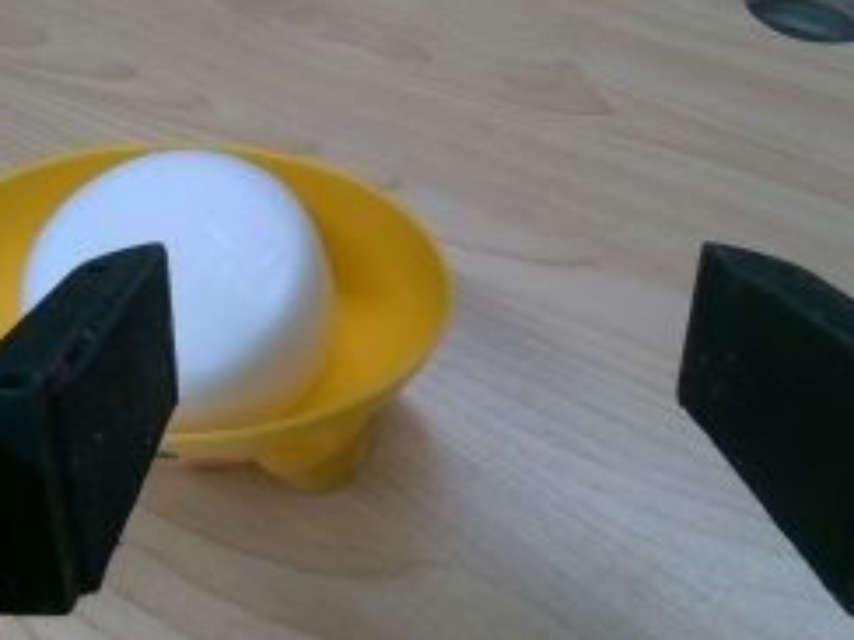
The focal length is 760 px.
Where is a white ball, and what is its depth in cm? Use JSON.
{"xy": [190, 201], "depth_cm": 16.3}
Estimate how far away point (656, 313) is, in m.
0.213
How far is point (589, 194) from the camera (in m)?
0.239
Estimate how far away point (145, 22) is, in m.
0.308
